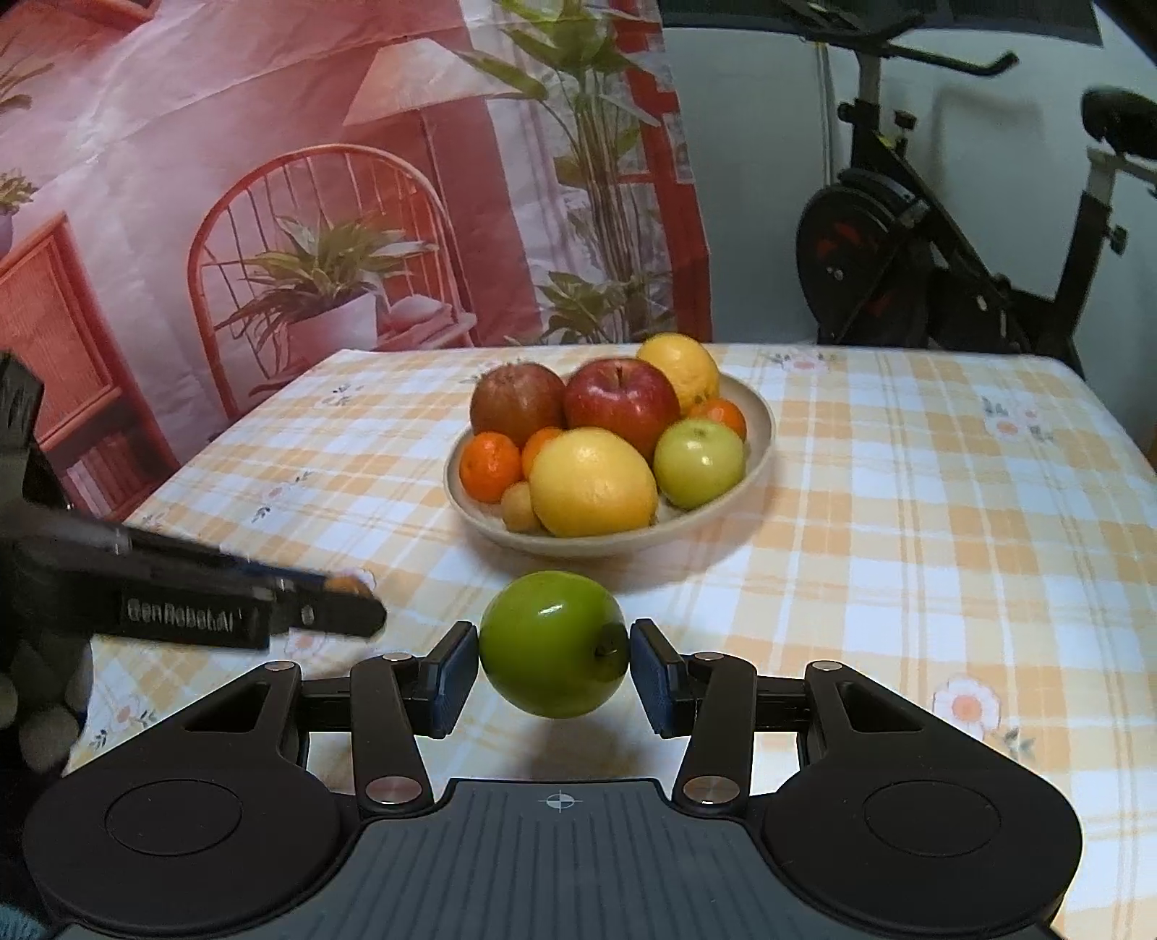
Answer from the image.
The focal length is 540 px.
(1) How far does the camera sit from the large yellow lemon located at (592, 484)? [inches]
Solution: The large yellow lemon located at (592, 484) appears at a camera distance of 9.6 in.
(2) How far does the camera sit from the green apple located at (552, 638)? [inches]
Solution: The green apple located at (552, 638) appears at a camera distance of 5.0 in.
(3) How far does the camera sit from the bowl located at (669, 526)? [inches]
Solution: The bowl located at (669, 526) appears at a camera distance of 9.3 in.
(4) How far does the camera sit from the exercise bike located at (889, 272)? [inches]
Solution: The exercise bike located at (889, 272) appears at a camera distance of 38.3 in.
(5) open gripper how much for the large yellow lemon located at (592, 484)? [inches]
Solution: The large yellow lemon located at (592, 484) is roughly 2.3 in across.
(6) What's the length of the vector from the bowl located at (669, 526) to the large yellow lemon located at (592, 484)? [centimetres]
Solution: The straight-line distance between the bowl located at (669, 526) and the large yellow lemon located at (592, 484) is 3.9 cm.
